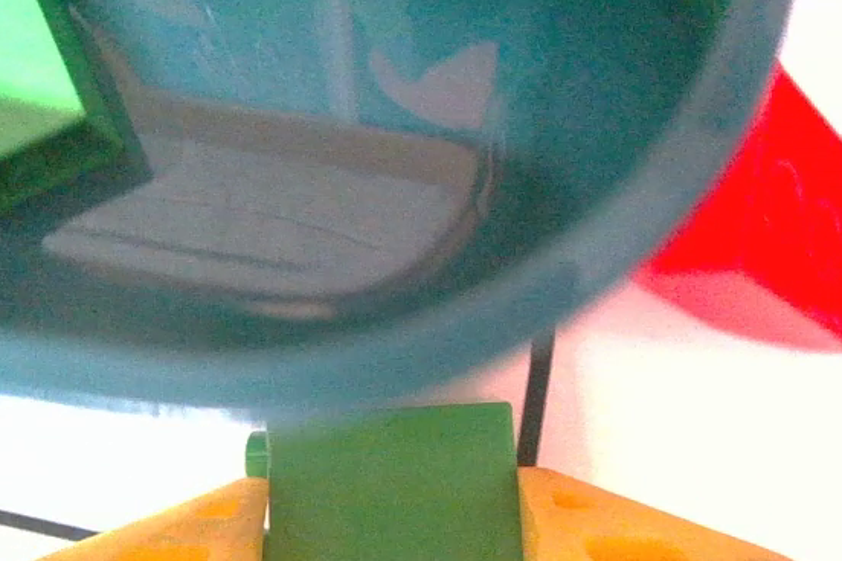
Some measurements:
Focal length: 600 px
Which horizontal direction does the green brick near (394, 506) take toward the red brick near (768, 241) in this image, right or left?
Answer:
right
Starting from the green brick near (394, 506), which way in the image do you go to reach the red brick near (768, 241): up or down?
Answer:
up
